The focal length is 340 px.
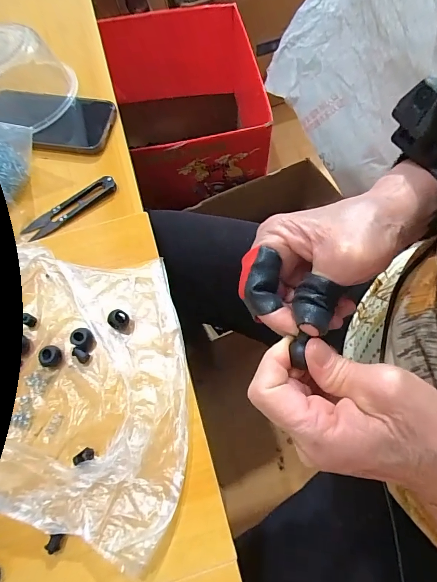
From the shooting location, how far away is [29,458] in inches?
9.65

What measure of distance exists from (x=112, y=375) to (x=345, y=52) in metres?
0.50

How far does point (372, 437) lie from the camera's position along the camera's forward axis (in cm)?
15.9

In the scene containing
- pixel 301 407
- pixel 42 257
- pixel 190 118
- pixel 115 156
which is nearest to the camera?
pixel 301 407

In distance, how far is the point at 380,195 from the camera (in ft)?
0.68

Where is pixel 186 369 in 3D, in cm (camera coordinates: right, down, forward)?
(-2.6, 6.3, 27.9)

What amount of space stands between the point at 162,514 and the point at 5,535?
0.11 meters

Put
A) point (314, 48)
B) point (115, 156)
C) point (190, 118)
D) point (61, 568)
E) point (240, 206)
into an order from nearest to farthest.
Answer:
1. point (61, 568)
2. point (115, 156)
3. point (314, 48)
4. point (240, 206)
5. point (190, 118)

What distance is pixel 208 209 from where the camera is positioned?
668mm

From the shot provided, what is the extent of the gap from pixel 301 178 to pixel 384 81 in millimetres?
222

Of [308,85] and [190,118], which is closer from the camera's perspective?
[308,85]

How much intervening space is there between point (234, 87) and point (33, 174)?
65.2cm

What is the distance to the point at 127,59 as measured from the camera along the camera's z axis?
0.76m

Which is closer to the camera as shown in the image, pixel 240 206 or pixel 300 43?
pixel 300 43

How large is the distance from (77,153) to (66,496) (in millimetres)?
324

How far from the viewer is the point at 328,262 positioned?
186 mm

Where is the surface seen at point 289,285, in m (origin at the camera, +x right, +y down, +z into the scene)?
(0.048, -0.004, 0.229)

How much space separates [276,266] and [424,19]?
1.478 ft

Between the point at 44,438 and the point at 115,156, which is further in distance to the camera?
the point at 115,156

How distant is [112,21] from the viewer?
698 millimetres

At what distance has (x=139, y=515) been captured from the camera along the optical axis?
0.24 m

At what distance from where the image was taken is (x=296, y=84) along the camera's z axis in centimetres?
52.3

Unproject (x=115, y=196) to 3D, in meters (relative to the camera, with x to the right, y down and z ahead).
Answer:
(-0.105, -0.097, 0.351)
